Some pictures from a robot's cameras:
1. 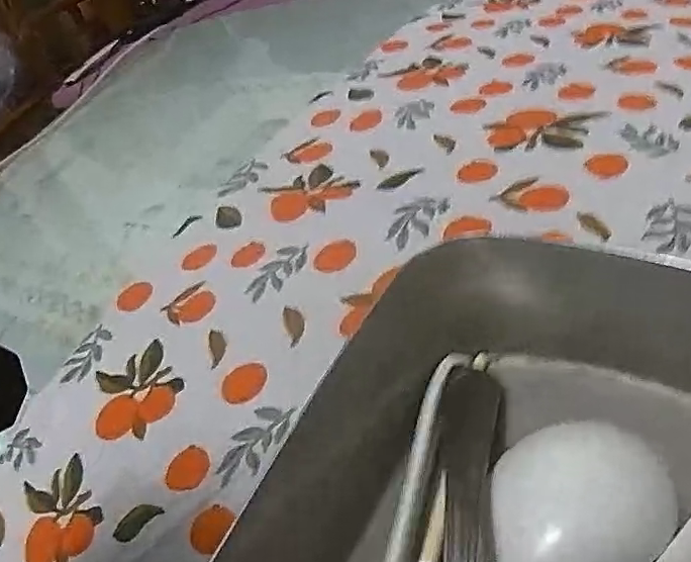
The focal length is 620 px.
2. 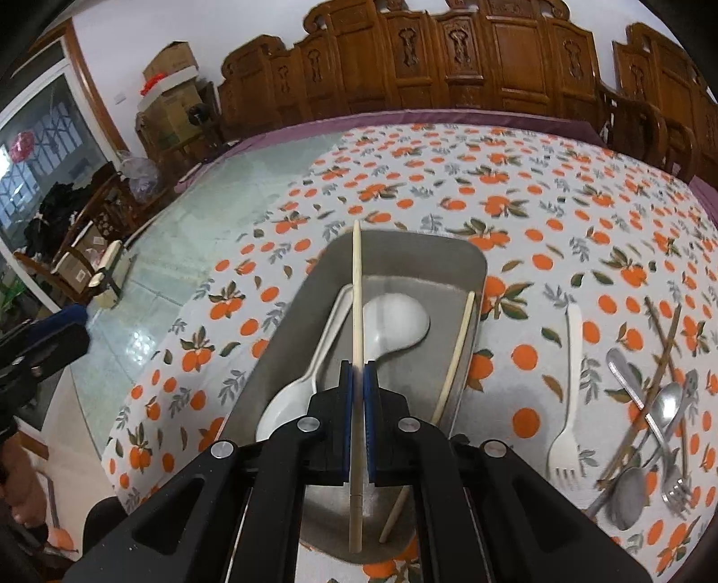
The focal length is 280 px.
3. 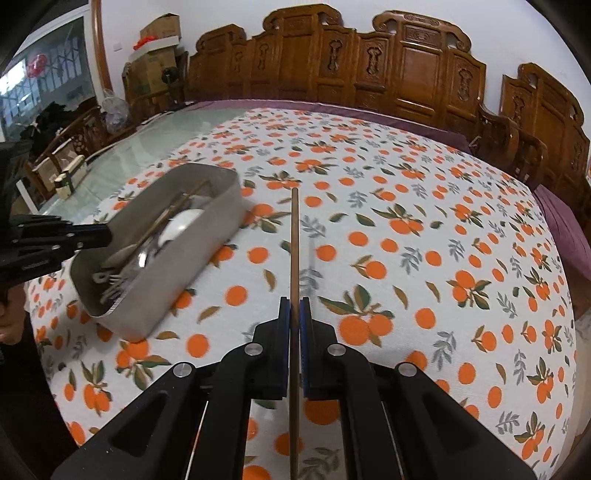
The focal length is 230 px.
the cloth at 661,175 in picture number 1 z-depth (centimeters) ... 25.9
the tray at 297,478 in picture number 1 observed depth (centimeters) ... 15.5
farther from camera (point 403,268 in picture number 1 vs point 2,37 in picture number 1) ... point 2,37 in picture number 1
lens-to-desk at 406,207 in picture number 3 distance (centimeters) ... 26.9
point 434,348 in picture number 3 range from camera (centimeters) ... 15.2
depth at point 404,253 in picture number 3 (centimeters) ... 21.9
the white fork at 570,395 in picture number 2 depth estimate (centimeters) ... 14.3
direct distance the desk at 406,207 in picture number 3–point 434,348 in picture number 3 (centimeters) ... 18.4
